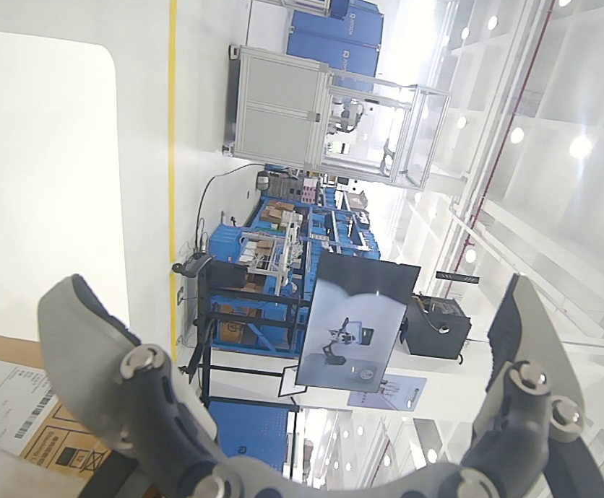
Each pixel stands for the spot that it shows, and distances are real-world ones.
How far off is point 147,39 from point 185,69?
0.498m

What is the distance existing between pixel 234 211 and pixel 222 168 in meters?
0.882

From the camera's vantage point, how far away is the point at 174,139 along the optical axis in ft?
7.074

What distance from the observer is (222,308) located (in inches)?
127.10

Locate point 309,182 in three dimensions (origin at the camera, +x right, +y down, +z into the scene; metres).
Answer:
(0.137, -1.154, 6.136)

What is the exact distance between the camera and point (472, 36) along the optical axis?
7174mm

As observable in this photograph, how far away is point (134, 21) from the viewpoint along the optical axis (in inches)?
59.82

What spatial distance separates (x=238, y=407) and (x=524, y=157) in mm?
5436

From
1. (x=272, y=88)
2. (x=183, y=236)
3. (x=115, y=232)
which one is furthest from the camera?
(x=272, y=88)

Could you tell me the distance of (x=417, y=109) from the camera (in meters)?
3.360

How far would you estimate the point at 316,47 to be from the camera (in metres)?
5.654

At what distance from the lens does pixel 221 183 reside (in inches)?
134.02

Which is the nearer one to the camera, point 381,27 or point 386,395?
point 386,395

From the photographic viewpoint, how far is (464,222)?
6114mm

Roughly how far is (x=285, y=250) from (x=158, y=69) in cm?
181.0

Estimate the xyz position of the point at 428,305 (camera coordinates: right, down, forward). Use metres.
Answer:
(1.412, 0.637, 3.741)

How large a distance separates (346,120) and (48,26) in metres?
2.744

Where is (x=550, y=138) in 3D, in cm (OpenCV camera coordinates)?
(368.7, -167.2, 474.6)

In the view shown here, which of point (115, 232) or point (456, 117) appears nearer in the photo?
point (115, 232)

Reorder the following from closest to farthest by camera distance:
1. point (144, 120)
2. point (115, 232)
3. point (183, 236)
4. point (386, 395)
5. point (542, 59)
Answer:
point (115, 232), point (144, 120), point (183, 236), point (386, 395), point (542, 59)

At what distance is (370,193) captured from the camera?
24.305 feet

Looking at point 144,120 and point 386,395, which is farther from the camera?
point 386,395

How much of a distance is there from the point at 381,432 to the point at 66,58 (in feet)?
19.760
